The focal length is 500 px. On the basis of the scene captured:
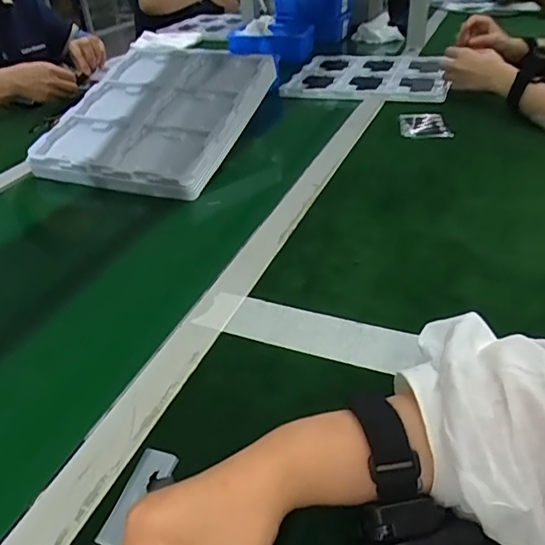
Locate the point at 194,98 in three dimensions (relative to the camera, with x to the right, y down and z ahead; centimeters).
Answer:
(-12.2, -27.2, 77.4)

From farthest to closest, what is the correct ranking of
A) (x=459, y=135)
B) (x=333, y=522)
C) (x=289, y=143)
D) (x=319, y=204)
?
(x=289, y=143) > (x=459, y=135) > (x=319, y=204) > (x=333, y=522)

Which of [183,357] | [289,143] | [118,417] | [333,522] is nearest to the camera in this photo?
[333,522]

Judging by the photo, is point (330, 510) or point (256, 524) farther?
point (330, 510)

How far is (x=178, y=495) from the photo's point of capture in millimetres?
251

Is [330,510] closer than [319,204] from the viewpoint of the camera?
Yes

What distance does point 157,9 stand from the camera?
1501mm

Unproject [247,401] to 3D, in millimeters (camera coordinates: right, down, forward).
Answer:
(-20, 101, 387)

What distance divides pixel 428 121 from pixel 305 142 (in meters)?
0.314

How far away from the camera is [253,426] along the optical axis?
0.368m

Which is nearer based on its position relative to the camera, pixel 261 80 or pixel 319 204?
pixel 319 204

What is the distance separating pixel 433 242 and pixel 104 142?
48.2 centimetres

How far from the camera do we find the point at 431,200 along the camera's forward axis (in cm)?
62.9

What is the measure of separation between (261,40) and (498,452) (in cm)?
106.1

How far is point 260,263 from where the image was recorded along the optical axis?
522mm

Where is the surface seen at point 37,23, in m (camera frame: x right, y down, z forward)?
(-0.543, -0.573, 1.142)

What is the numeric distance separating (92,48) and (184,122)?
431mm

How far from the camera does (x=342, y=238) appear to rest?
575mm

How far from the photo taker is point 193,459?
13.53 inches

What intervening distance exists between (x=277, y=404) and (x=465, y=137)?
57.1 centimetres

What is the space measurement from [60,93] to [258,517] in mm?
921

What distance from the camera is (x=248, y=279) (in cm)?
49.3

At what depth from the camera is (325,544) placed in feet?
0.919
